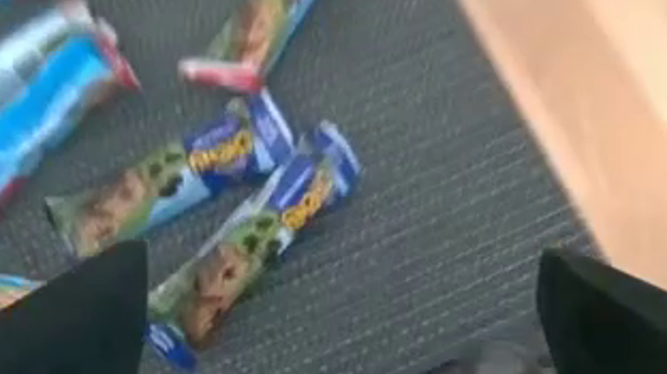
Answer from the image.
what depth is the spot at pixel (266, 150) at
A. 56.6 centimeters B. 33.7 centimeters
B
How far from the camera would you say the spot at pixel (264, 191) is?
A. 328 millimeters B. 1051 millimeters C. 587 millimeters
A
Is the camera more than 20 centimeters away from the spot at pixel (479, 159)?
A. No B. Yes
B
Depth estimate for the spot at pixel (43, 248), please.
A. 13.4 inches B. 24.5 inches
A
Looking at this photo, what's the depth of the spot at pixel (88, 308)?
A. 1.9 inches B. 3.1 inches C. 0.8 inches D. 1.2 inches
B
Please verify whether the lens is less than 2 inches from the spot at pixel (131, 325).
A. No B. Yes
A
